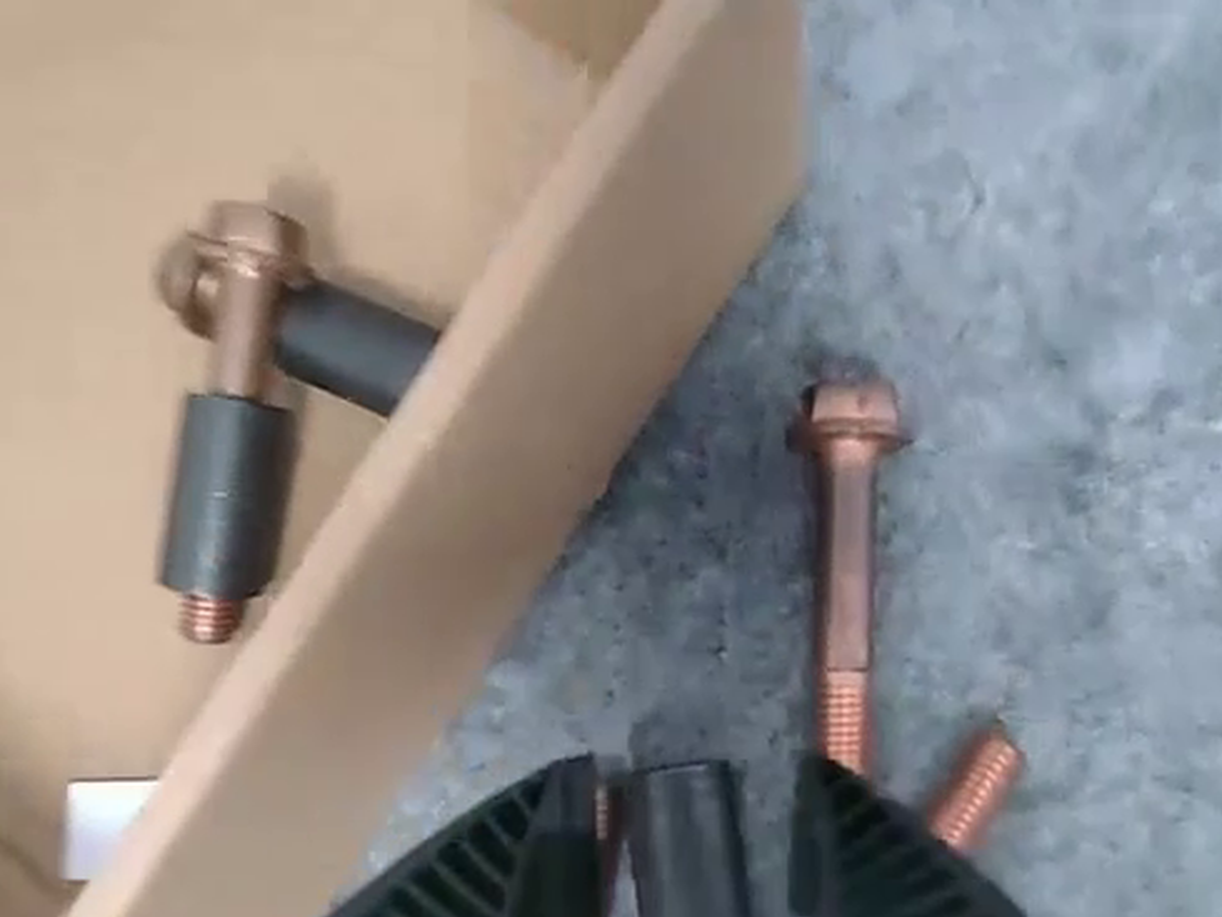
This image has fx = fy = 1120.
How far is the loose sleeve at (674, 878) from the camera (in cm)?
17.8
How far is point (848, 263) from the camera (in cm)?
19.6
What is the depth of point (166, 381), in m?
0.223
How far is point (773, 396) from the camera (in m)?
0.196
